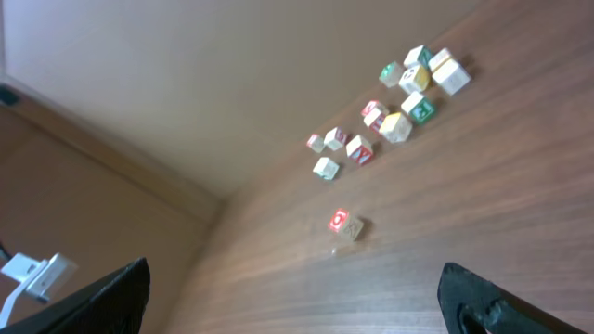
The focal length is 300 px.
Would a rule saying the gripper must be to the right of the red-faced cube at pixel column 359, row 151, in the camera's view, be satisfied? no
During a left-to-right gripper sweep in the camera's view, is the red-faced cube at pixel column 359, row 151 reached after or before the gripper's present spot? after
